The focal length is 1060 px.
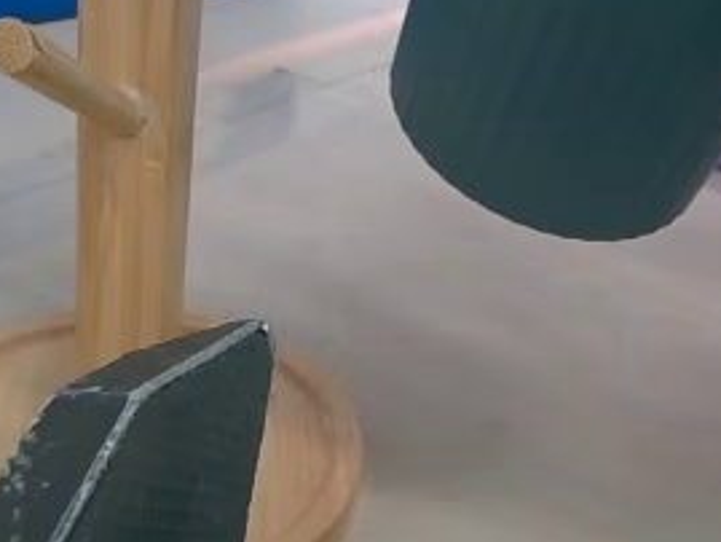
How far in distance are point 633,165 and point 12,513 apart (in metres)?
0.175

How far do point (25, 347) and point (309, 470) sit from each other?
0.087 meters

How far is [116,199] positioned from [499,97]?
0.268 feet

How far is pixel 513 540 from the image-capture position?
270mm

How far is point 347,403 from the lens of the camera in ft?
0.968

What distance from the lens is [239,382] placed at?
95 millimetres

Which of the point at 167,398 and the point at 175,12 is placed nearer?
the point at 167,398

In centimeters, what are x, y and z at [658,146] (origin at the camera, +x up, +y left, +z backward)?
(2.6, -6.2, -21.6)

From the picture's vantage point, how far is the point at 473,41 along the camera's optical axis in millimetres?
217

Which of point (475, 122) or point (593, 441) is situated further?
point (593, 441)

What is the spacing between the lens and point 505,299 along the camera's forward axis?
380 mm

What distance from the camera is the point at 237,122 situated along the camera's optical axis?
1.575 feet

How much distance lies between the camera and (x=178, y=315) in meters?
0.255

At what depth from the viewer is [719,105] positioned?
211 mm

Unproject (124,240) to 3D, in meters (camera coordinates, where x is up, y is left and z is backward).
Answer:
(0.006, 0.048, -0.234)

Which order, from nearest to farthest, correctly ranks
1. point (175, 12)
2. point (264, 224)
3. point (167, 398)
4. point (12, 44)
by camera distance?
point (167, 398) → point (12, 44) → point (175, 12) → point (264, 224)

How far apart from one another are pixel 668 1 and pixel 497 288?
0.204 m

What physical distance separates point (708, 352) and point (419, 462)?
0.135m

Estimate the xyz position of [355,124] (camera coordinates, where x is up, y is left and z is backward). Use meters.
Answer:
(0.068, 0.001, -0.503)

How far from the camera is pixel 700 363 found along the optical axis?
36.0cm

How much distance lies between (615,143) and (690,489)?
0.131 m

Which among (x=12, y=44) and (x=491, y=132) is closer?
(x=12, y=44)

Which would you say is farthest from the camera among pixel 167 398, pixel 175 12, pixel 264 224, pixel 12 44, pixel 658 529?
pixel 264 224
